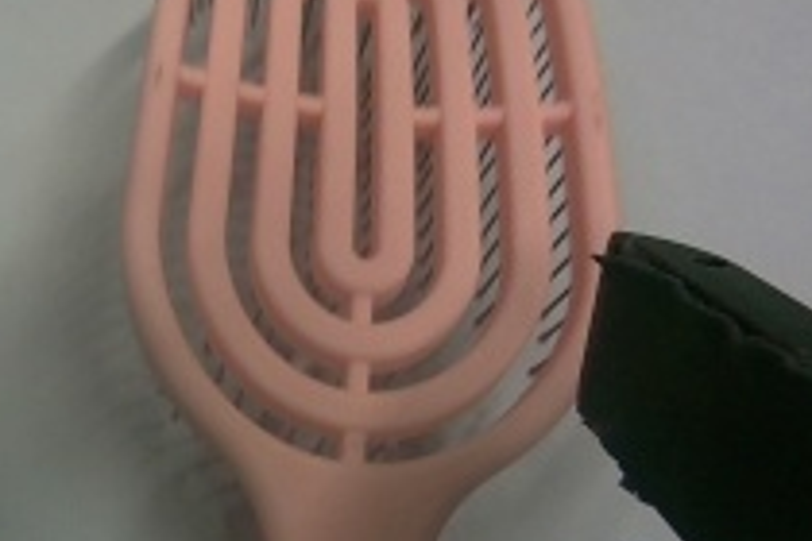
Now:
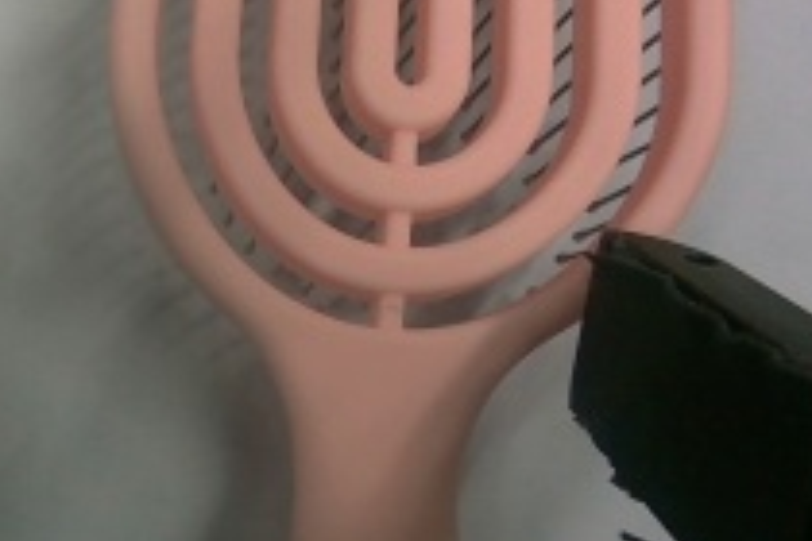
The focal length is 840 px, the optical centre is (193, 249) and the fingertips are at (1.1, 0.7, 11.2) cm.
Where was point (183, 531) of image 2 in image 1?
out of view
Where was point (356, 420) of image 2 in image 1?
out of view
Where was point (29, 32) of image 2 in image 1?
[52, 218]
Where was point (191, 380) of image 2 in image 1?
[183, 528]
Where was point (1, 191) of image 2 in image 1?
[20, 344]
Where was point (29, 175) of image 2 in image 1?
[44, 332]
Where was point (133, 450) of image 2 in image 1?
out of view
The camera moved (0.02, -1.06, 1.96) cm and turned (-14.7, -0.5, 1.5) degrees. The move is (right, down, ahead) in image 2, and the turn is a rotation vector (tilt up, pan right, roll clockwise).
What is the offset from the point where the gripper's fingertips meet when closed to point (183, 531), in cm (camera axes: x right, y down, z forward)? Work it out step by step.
Same point in image 1: out of view, so can't triangulate
Depth ≈ 12.0 cm
Right of the camera = (x − centre x) × depth ÷ focal length = (183 − 193) × 12.0 ÷ 840 = -0.1 cm
Down from the camera = (y − centre y) × depth ÷ focal length = (531 − 249) × 12.0 ÷ 840 = 4.0 cm
Offset = (right, down, depth) − fingertips = (-0.1, 4.0, 12.0) − (1.1, 0.7, 11.2) = (-1.2, 3.3, 0.8) cm
Between the fingers? no
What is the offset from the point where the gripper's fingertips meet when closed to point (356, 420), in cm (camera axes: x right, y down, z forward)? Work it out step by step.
Same point in image 1: out of view, so can't triangulate
Depth ≈ 10.0 cm
Right of the camera = (x − centre x) × depth ÷ focal length = (356 − 193) × 10.0 ÷ 840 = 1.9 cm
Down from the camera = (y − centre y) × depth ÷ focal length = (420 − 249) × 10.0 ÷ 840 = 2.0 cm
Offset = (right, down, depth) − fingertips = (1.9, 2.0, 10.0) − (1.1, 0.7, 11.2) = (0.8, 1.3, -1.2) cm
Between the fingers? yes
